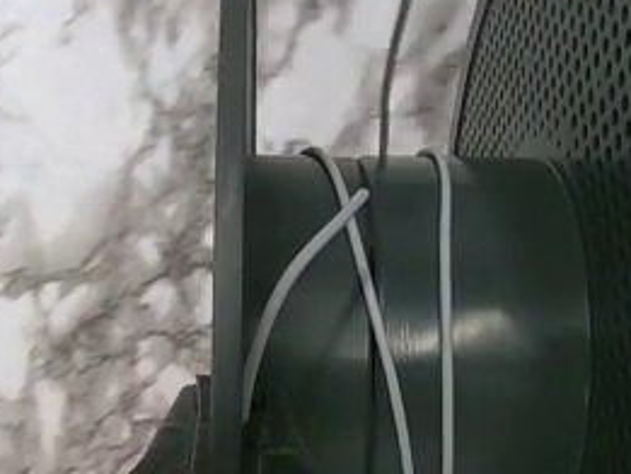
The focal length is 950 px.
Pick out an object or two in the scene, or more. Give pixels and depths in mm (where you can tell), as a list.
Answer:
- thin white cable (385, 354)
- hub (491, 327): 164 mm

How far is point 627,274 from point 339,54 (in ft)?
0.981

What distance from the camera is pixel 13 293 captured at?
485 millimetres

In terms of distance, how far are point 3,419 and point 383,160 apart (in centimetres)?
36.9

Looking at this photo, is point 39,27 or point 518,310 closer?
point 518,310

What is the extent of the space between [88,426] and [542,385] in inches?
14.09

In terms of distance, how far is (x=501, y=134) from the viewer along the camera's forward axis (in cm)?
21.5

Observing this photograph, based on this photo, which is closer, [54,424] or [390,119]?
[390,119]

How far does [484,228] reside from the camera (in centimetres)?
17.2

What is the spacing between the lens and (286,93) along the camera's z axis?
1.447 feet

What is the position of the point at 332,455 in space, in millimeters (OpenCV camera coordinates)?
(3, 38, 163)

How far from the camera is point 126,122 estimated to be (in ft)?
1.519

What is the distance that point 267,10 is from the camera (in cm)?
44.2

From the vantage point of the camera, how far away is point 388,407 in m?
0.162

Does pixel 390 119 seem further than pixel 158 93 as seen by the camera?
No

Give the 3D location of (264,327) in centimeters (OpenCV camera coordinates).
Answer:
(-0.8, 1.5, 15.3)

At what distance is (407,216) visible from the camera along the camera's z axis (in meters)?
0.173
